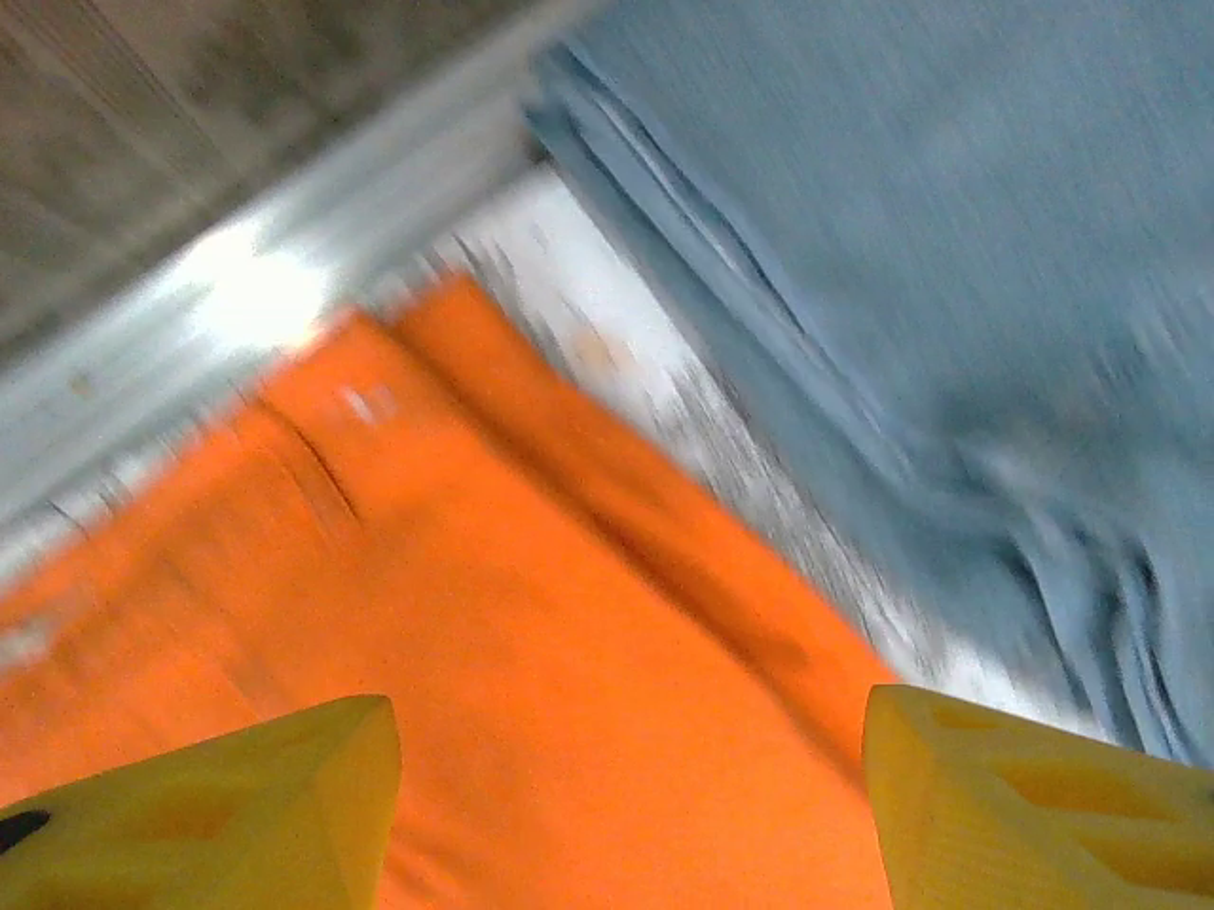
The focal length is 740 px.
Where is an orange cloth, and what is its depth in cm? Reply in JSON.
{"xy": [427, 526], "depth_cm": 23.6}
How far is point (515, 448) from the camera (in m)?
0.246
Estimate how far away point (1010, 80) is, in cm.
24.7
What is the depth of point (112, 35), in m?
0.175
